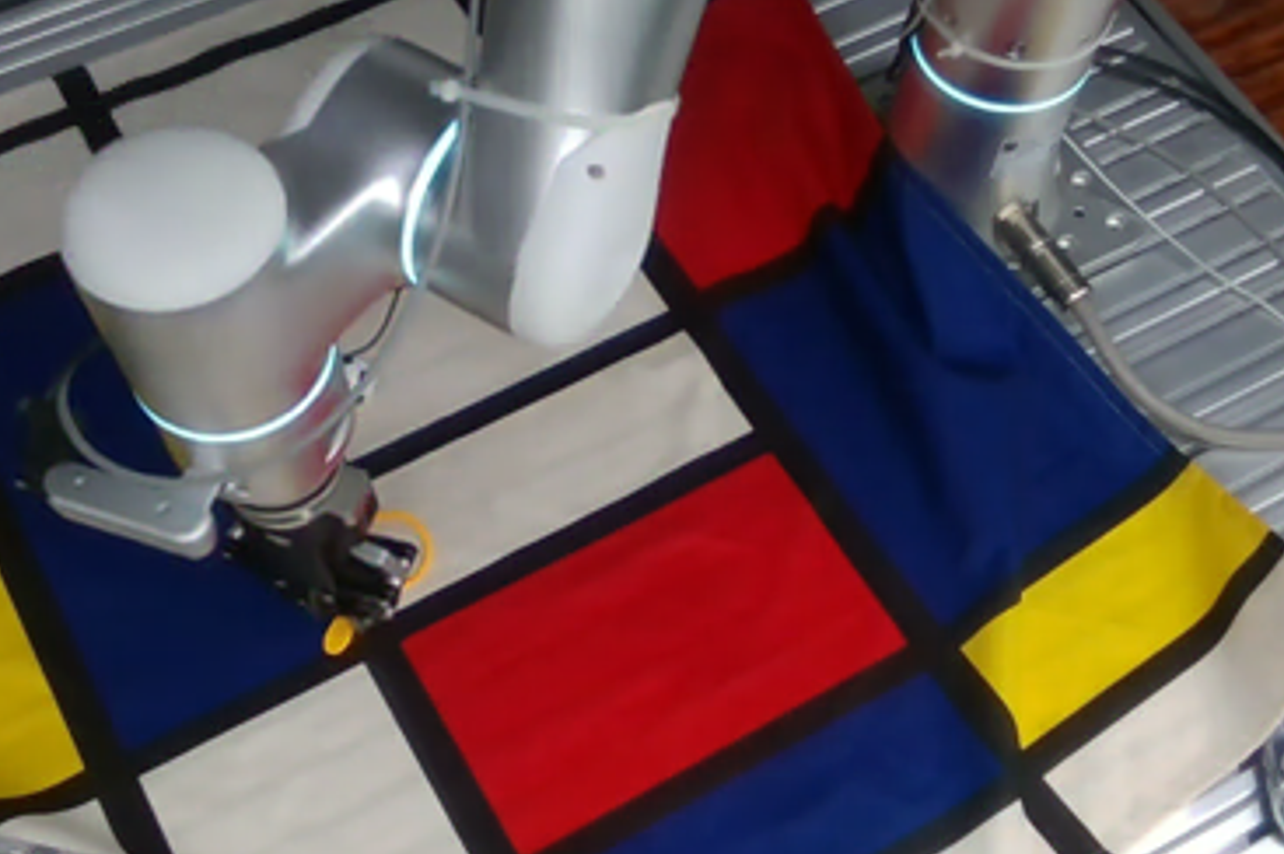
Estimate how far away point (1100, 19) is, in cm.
102.6
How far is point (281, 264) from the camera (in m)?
0.685
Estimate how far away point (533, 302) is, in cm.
70.9
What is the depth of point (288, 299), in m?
0.704
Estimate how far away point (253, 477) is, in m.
0.799
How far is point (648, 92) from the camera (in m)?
0.680
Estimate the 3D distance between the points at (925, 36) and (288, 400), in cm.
55.4
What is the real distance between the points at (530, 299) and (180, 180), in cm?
15.8
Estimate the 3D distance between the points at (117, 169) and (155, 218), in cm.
2.8
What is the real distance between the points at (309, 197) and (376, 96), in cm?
6.7
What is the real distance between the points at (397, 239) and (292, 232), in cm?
5.8
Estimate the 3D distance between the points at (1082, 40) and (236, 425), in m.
0.614
